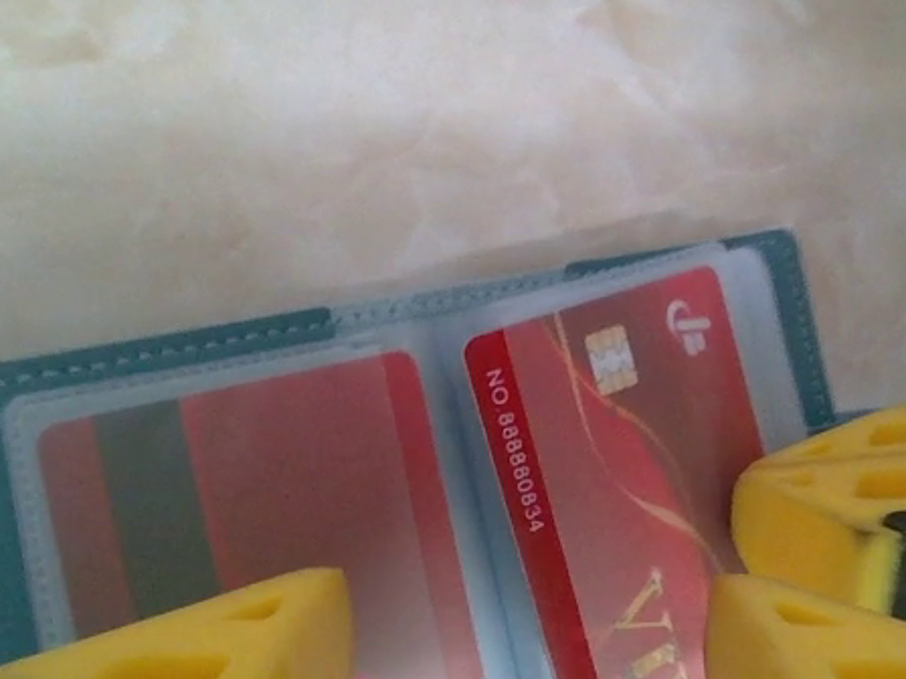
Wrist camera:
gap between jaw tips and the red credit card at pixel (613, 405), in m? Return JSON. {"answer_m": 0.050}
